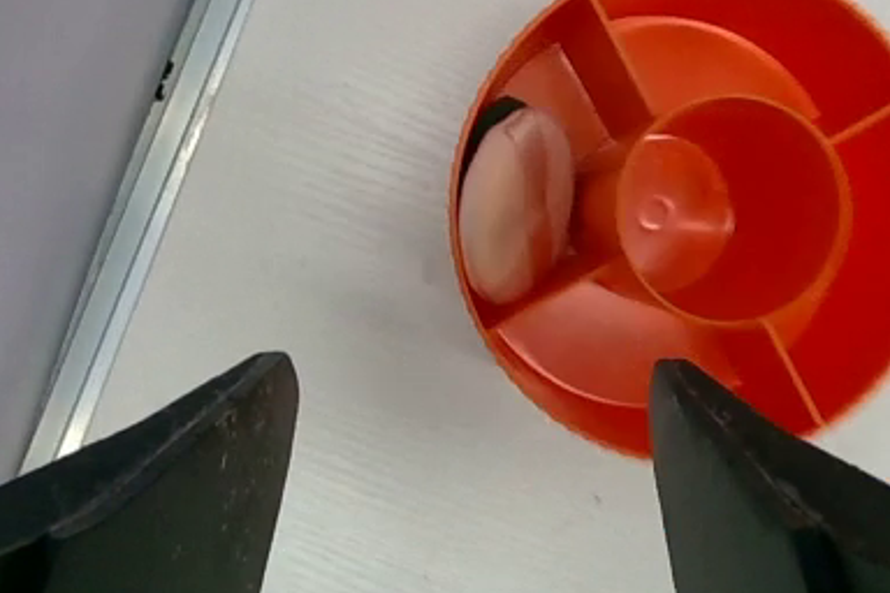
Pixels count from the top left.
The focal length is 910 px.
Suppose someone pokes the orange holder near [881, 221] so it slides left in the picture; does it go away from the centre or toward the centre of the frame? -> Toward the centre
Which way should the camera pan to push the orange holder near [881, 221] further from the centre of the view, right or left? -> Left
